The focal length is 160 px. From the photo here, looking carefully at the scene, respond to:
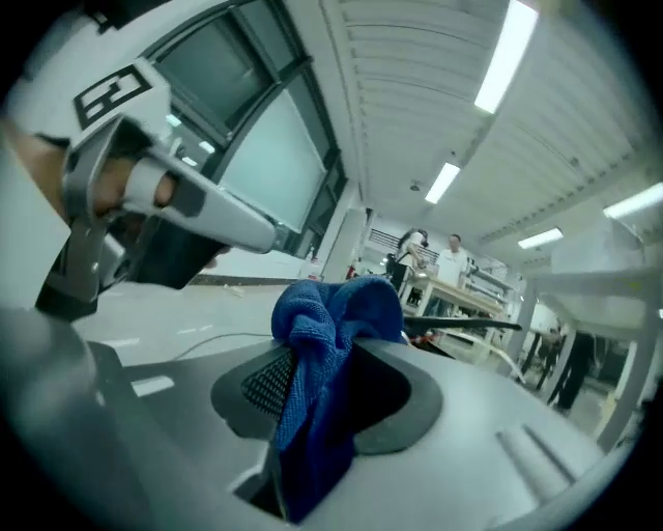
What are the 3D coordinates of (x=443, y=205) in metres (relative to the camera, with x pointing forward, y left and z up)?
(3.061, -2.674, 1.291)

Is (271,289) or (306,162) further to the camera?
(306,162)

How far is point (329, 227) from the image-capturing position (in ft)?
11.02

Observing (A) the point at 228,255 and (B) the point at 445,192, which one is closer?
(A) the point at 228,255

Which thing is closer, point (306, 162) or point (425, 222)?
point (306, 162)

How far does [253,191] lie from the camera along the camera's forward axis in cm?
144.9

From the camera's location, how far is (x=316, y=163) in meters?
2.25

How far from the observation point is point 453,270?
2145mm

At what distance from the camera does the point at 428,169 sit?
2.37 m

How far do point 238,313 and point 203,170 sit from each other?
1094 millimetres

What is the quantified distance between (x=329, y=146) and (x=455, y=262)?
2.94 metres

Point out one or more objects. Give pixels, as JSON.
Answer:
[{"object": "black handle", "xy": [468, 324]}, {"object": "cloth", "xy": [329, 311]}]

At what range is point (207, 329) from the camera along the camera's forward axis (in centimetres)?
56.5

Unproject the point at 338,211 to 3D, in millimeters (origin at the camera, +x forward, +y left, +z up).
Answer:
(3375, -206, 1115)

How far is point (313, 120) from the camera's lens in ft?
5.88

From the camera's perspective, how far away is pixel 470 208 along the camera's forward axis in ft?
8.65

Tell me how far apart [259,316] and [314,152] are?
2324 millimetres

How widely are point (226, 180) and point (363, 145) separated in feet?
8.32
